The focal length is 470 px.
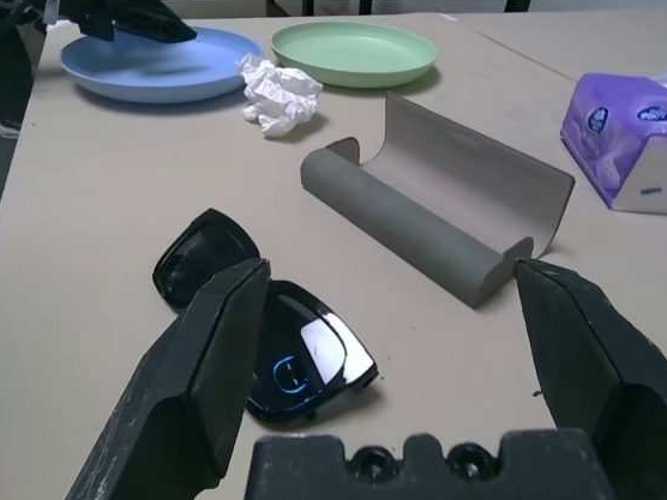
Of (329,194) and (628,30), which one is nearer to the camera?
(329,194)

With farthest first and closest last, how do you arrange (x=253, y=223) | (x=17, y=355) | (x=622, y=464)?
1. (x=253, y=223)
2. (x=17, y=355)
3. (x=622, y=464)

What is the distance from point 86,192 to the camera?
0.305 meters

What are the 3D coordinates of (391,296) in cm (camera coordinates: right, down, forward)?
(3.1, 2.5, 25.2)

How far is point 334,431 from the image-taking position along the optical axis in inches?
7.49

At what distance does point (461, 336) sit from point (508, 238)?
9.6cm

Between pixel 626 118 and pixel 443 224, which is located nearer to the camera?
pixel 443 224

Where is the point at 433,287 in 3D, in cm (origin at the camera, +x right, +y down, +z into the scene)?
(5.5, 2.0, 26.0)

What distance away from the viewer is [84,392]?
195 millimetres

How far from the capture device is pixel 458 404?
0.669 feet

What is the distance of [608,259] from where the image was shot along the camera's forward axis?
11.47 inches

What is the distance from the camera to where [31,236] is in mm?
266

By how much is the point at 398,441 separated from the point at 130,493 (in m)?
0.140

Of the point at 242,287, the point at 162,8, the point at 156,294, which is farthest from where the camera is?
the point at 162,8

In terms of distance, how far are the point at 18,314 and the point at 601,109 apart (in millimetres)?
399

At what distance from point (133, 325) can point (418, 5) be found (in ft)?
4.988

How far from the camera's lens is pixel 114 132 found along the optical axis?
0.372 meters

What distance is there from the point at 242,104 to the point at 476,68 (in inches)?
11.99

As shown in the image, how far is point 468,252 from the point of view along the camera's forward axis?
0.248 metres

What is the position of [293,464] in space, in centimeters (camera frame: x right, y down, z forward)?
(-0.5, 2.7, 6.1)

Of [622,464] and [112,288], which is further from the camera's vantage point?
[112,288]

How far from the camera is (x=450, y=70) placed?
55.4cm
